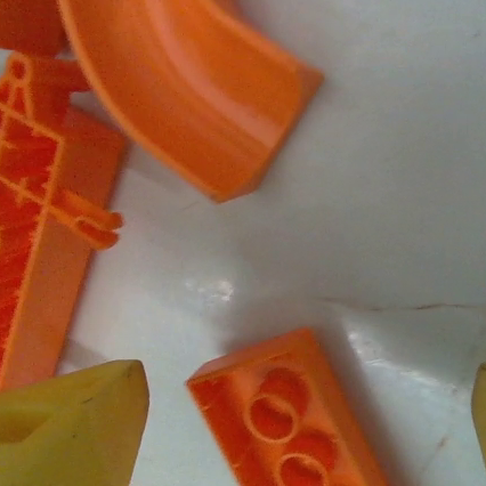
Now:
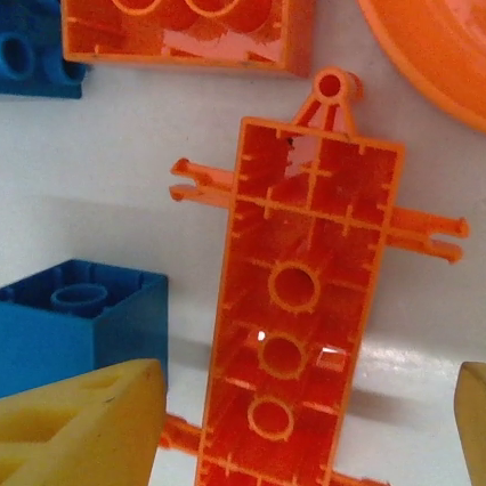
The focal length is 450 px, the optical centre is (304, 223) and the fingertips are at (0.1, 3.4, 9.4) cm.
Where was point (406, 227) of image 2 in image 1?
[64, 208]
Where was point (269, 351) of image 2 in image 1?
out of view
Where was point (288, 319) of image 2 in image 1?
out of view
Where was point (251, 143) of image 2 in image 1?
out of view
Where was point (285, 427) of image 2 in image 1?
out of view
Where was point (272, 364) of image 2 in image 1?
out of view
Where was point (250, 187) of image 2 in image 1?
out of view
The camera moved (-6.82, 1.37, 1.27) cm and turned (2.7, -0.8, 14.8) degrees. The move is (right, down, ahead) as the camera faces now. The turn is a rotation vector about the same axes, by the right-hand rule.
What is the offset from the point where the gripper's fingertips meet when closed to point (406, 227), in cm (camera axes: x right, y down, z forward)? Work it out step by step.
Same point in image 1: (64, 208)
Lens distortion: small
Without the rotation = (64, 208) rotated by (-2.7, 0.8, -14.8) degrees = (78, 290)
Shift in x = 78 - 406 = -328 px
Pixels from centre = 78 - 304 = -226 px
Depth = (focal length * move right - pixels from centre * move ahead) / shift = (450 * (-6.82) - (-226) * 1.27) / (-328) = (-3069 - (-287.02)) / (-328) = -2781.98 / (-328) = 8.5 cm
Right of the camera = (x - centre x) * depth / focal length = (406 - 304) * 8.5 / 450 = 1.9 cm
Down from the camera = (y - centre y) * depth / focal length = (227 - 223) * 8.5 / 450 = 0.1 cm
Offset = (right, down, depth) - fingertips = (1.9, 0.1, 8.5) - (0.1, 3.4, 9.4) = (1.8, -3.3, -0.9) cm
Between the fingers? no
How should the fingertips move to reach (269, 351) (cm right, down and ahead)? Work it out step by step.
Same point in image 1: out of view, so can't triangulate
Depth by eye: about 9.6 cm
Right of the camera = (x - centre x) * depth / focal length = (269 - 304) * 9.6 / 450 = -0.7 cm
Down from the camera = (y - centre y) * depth / focal length = (351 - 223) * 9.6 / 450 = 2.7 cm
Offset = (right, down, depth) - fingertips = (-0.7, 2.7, 9.6) - (0.1, 3.4, 9.4) = (-0.8, -0.7, 0.2) cm
Between the fingers? yes
